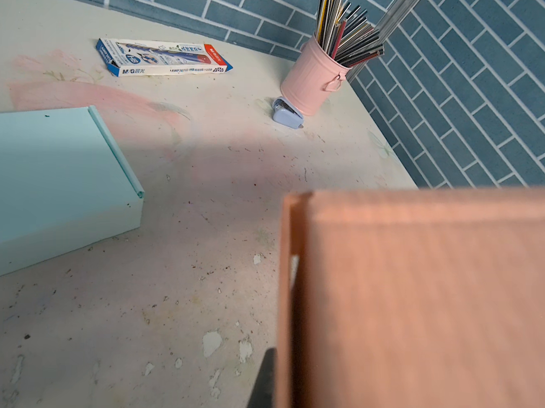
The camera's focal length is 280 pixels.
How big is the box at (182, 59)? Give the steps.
Real size ≈ 18.7 cm
Edge pixels: (102, 57), (226, 61)
Size in pixels = sqrt((226 - 102)^2 + (61 - 57)^2) = 124 px
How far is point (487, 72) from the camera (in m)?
0.649
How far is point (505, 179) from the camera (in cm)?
64.8
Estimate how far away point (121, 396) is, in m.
0.212
